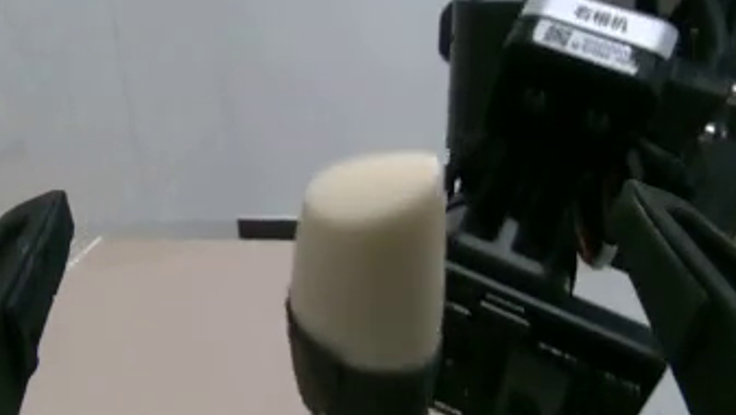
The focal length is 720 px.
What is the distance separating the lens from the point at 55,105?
2.646ft

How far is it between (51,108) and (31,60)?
0.062 metres

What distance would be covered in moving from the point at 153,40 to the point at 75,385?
1.961ft

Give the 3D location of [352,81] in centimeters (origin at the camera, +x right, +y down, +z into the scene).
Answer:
(-4.0, -26.4, 154.7)

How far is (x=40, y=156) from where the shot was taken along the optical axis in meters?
0.781

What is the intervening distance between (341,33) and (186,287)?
818mm

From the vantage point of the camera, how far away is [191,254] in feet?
3.037

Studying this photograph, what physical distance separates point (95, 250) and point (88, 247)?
1.7 cm

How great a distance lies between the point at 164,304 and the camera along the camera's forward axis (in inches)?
31.58

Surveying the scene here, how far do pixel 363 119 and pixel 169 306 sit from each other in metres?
0.870

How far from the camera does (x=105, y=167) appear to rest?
93.8cm

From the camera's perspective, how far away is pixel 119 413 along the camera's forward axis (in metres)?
0.608

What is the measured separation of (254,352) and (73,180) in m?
0.345

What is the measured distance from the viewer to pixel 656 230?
0.123 m

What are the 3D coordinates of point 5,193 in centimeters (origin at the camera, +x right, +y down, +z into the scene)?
(-38.4, -1.5, 71.7)

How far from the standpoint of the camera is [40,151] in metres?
0.781

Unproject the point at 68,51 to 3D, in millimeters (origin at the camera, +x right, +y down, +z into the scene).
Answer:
(-358, -186, 828)

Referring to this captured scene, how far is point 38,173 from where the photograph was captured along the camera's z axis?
30.60 inches
